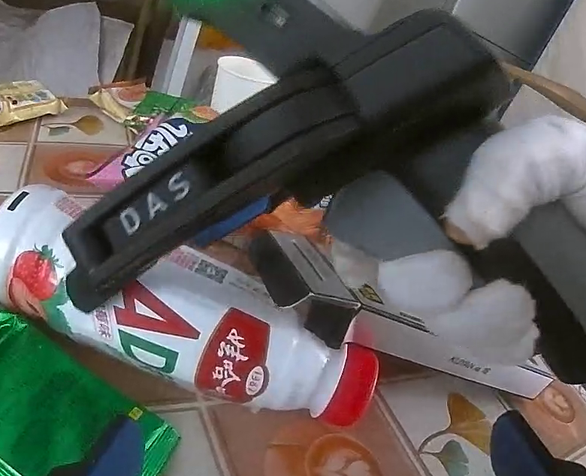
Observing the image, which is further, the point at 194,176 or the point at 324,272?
the point at 324,272

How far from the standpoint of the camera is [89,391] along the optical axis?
0.176m

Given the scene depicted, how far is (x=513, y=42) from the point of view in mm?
1743

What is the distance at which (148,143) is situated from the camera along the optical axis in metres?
0.332

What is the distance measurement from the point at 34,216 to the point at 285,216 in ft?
0.615

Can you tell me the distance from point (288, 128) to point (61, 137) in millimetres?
368

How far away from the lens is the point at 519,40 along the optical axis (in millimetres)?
1738

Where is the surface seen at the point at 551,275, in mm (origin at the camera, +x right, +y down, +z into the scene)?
(79, 10, 126)

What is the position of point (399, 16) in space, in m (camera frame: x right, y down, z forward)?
(0.480, -1.061, 1.969)

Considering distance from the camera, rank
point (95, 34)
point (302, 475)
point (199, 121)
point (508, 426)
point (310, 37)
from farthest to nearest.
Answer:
point (95, 34) → point (199, 121) → point (302, 475) → point (310, 37) → point (508, 426)

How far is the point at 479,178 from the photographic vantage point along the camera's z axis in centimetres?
11.3

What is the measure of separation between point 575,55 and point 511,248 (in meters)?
1.871

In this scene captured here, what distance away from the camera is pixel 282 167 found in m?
0.115

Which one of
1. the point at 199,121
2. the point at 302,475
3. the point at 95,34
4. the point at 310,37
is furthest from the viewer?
the point at 95,34

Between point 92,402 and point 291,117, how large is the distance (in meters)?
0.141

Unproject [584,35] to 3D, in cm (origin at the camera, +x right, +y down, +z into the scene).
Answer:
(113.9, -85.8, 145.9)

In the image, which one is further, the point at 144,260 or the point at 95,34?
the point at 95,34

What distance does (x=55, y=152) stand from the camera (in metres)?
0.376

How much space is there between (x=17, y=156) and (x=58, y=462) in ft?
0.990

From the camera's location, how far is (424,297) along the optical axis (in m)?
0.143

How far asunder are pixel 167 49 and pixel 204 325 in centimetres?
158.7

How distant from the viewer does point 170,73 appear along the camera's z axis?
3.038ft

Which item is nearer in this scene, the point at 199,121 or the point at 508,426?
the point at 508,426
